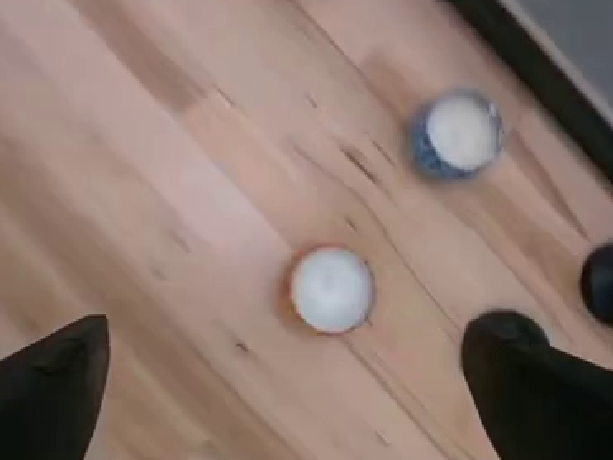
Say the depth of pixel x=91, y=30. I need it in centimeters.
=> 36.7
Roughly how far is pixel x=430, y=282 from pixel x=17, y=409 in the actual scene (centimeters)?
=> 36.5
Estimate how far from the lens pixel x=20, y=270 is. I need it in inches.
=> 13.1
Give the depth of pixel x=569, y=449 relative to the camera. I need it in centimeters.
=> 8.3
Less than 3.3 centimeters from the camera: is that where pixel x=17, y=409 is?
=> no
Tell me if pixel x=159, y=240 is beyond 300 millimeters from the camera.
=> yes
